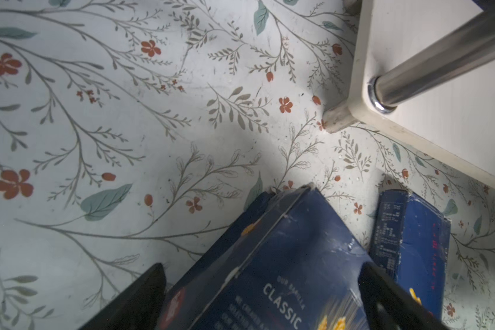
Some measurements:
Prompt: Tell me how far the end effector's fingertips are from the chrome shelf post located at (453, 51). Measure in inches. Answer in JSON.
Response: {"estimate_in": 6.0}

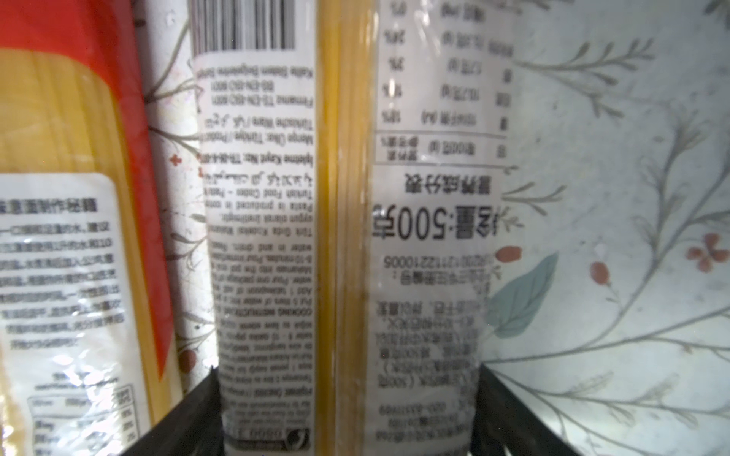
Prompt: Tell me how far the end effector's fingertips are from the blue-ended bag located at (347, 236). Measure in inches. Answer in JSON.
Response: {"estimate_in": 2.2}

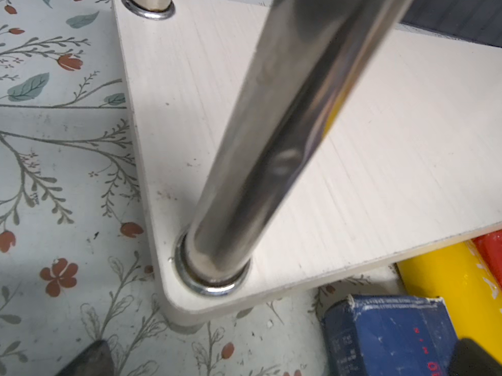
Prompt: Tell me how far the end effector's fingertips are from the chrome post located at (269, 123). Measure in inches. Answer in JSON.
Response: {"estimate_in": 2.5}

